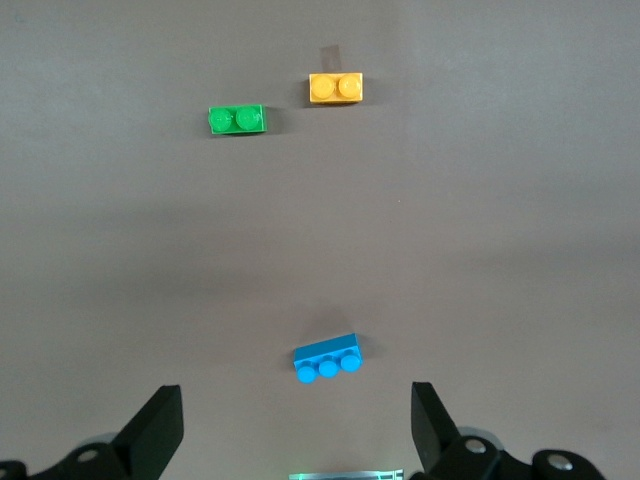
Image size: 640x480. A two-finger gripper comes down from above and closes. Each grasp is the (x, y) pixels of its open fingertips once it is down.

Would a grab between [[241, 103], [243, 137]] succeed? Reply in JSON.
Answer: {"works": true}

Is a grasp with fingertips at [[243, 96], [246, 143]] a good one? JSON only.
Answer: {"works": true}

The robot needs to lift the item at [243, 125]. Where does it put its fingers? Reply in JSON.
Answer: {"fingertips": [[238, 99], [242, 140]]}

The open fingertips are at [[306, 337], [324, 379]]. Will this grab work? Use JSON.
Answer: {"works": true}

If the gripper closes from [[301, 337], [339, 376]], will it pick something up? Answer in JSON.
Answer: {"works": true}

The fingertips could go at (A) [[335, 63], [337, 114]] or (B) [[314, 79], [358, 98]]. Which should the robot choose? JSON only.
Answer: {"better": "A", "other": "finger_hits_object"}

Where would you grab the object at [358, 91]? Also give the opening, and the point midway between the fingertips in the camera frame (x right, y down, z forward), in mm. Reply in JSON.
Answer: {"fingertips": [[334, 67], [335, 111]], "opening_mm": 51, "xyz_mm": [15, -188, 470]}

